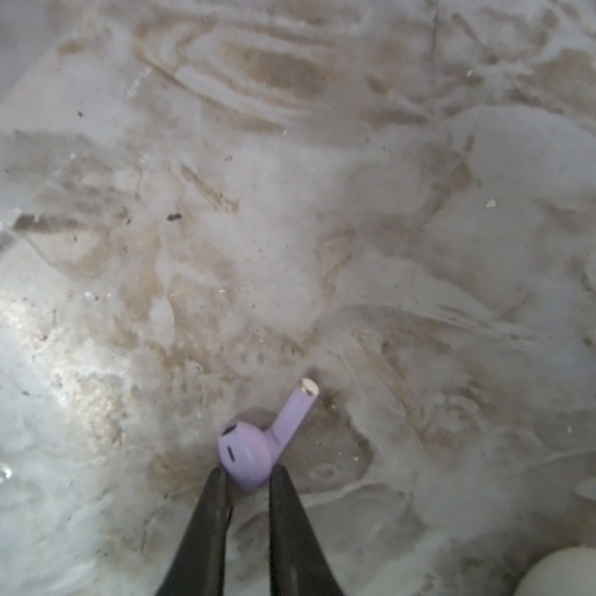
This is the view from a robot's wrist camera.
How far is the lavender earbud from where the fingertips are? Say it as you would aloud.
Answer: one centimetre
